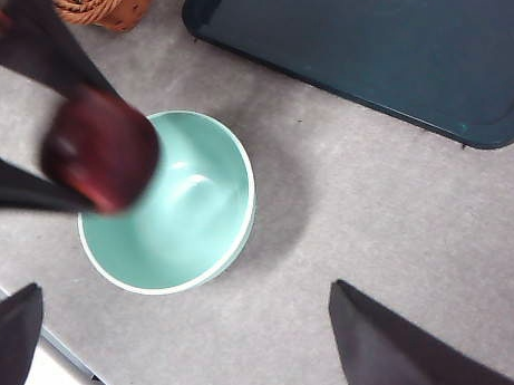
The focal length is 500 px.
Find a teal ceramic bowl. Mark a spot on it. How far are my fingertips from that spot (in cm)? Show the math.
Where the fingertips would meet: at (190, 298), depth ≈ 12.3 cm
Teal ceramic bowl: at (188, 225), depth ≈ 36.2 cm
Forward = object depth − fingertip depth = 36.2 − 12.3 = 23.9 cm
Right of the fingertips ≈ 0.1 cm
Down from the fingertips ≈ 0.6 cm
Straight-line distance = √(forward² + right² + down²) = √(23.9² + 0.1² + 0.6²) = 23.9 cm
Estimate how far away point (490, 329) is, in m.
0.28
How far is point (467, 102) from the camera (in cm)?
31.6
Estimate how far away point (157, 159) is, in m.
0.25
